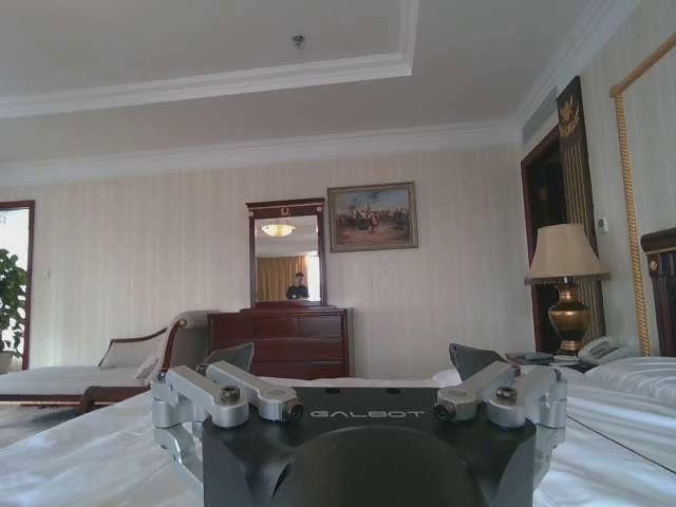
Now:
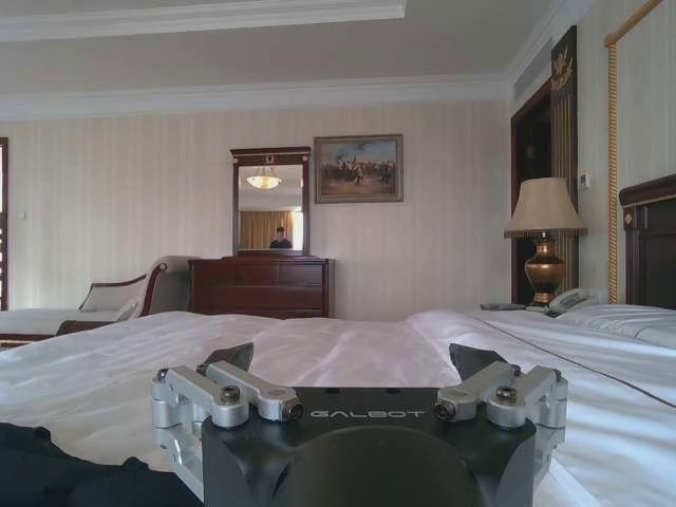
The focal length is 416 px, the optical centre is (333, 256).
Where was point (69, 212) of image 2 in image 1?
[90, 269]
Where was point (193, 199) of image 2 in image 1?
[211, 252]
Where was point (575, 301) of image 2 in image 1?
[605, 350]
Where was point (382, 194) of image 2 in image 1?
[397, 241]
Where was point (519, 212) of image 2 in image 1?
[538, 259]
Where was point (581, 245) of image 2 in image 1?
[605, 290]
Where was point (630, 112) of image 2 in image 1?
[643, 159]
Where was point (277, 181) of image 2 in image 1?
[291, 228]
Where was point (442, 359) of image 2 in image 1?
hidden
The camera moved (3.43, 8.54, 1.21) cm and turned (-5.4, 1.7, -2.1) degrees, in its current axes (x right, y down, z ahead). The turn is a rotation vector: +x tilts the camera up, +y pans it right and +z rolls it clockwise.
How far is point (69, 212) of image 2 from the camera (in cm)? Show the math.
Match in image 1: (90, 269)
Lens distortion: small
Corrected for the turn = (90, 269) rotated by (5.4, -1.7, 2.1) degrees = (73, 220)
Disparity in y = 220 - 212 = 8 px, too small to triangulate
Depth ~ 399.2 cm
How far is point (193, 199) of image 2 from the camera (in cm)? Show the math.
Match in image 1: (211, 252)
Lens distortion: small
Corrected for the turn = (211, 252) rotated by (5.4, -1.7, 2.1) degrees = (198, 208)
Disparity in y = 208 - 199 = 9 px, too small to triangulate
Depth ~ 388.1 cm
